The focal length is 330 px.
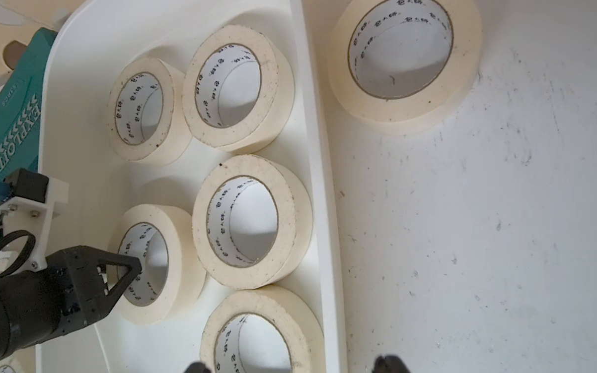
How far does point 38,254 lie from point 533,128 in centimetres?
42.4

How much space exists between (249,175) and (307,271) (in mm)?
99

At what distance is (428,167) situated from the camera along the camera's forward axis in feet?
0.928

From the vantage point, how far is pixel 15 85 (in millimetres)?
461

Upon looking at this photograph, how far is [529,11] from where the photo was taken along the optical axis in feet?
0.873

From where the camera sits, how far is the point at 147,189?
0.406 metres

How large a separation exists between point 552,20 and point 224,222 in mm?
318

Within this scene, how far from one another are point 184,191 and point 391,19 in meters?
0.271

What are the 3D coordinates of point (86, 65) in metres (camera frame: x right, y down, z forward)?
(-0.251, -0.134, 0.385)

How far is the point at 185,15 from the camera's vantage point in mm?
368

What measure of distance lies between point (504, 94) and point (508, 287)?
138 mm

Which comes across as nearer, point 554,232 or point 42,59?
point 554,232

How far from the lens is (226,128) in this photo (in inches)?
12.69

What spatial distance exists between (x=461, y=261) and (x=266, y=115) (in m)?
0.199

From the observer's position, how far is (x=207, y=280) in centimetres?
35.8

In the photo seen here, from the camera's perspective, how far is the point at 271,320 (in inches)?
11.13

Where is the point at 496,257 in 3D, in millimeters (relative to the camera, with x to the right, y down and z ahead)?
(149, 50, 258)

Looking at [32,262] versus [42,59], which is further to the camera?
[42,59]

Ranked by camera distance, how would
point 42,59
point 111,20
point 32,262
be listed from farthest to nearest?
point 42,59, point 111,20, point 32,262

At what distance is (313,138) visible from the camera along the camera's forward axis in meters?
0.224

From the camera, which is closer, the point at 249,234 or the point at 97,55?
the point at 249,234

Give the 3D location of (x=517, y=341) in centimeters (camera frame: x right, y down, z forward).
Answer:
(15.8, 10.6, 24.8)

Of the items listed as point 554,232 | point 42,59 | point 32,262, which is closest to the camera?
point 554,232
